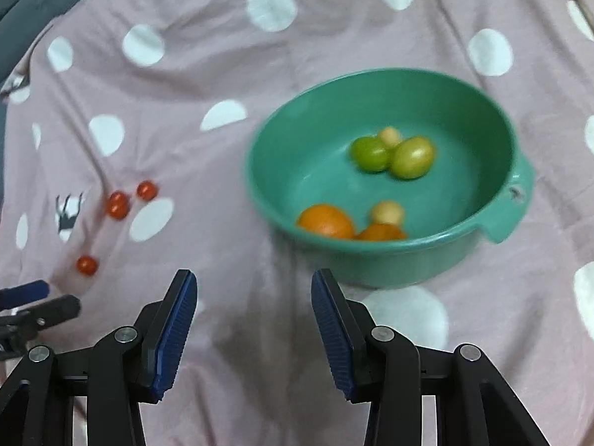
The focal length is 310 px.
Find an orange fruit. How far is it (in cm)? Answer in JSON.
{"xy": [326, 220], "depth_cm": 21.5}
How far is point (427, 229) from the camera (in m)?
0.22
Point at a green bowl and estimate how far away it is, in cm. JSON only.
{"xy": [477, 186], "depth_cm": 21.1}
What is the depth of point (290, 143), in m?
0.28
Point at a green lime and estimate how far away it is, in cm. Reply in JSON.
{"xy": [370, 153], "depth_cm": 27.1}
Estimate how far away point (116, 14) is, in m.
0.40
